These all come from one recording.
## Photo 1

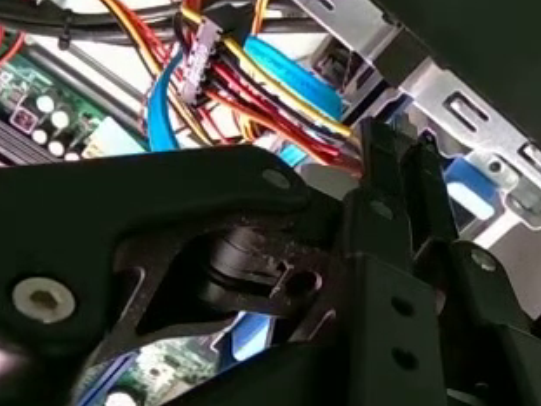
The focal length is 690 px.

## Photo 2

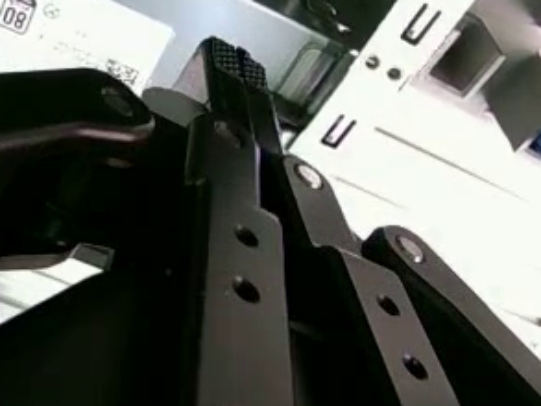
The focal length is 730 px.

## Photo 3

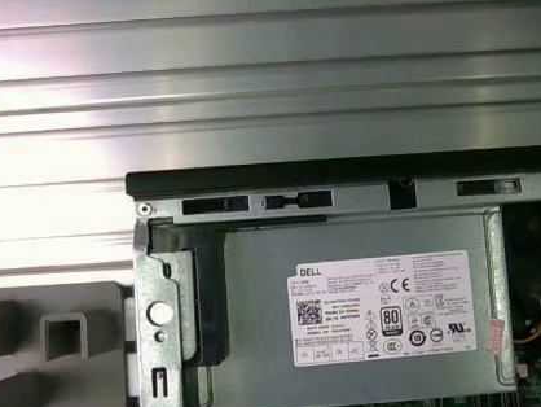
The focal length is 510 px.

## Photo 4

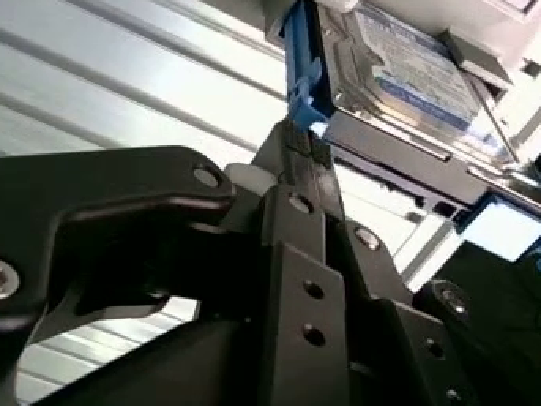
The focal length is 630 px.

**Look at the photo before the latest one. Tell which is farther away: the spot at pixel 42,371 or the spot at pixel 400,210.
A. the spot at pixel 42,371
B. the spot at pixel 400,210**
A. the spot at pixel 42,371

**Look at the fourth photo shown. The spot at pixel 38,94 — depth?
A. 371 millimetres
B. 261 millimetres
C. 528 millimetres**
A. 371 millimetres

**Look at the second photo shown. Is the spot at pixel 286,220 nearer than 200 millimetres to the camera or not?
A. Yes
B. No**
A. Yes

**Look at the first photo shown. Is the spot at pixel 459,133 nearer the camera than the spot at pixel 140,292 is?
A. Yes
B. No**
B. No

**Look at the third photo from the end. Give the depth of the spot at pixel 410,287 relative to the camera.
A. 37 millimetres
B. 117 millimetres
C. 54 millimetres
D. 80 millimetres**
B. 117 millimetres

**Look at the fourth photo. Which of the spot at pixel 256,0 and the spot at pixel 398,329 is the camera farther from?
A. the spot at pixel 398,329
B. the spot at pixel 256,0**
B. the spot at pixel 256,0

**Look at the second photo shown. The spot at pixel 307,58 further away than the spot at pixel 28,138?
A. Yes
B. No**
A. Yes

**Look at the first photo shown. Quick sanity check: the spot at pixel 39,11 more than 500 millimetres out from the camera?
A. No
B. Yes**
A. No

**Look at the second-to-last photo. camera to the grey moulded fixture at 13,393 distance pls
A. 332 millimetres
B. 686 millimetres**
A. 332 millimetres

